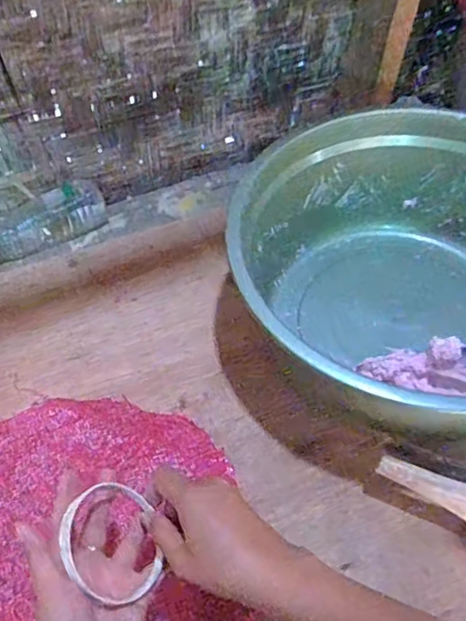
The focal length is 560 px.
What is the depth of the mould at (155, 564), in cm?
42.9
